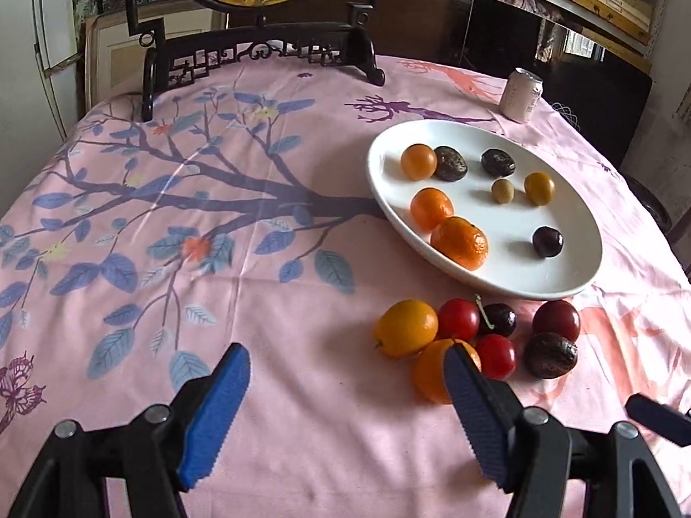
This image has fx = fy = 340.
Comparing how far the white plate @ (560, 278) and the tangerine @ (430, 375) are from the camera, the nearer is the tangerine.
Of the pair the drink can @ (522, 93) and the dark passion fruit @ (550, 354), the one farther out is the drink can.
The yellow-orange fruit @ (406, 327) and the tangerine @ (430, 375) sit about 1.3 inches from each other.
The physical width of the yellow-orange fruit @ (406, 327) comes out to 1.7 inches.
